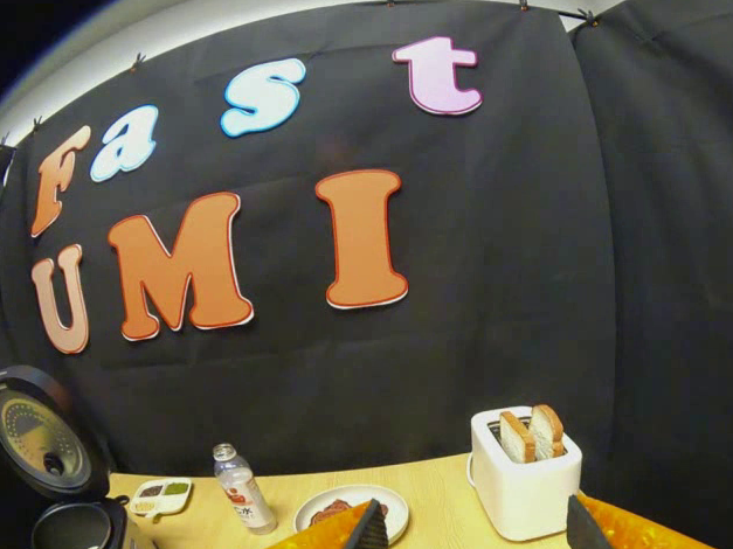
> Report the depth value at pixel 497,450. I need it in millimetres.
385 millimetres
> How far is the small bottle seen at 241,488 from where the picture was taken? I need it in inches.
18.3 inches
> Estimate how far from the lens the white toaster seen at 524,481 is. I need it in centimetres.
33.3 centimetres
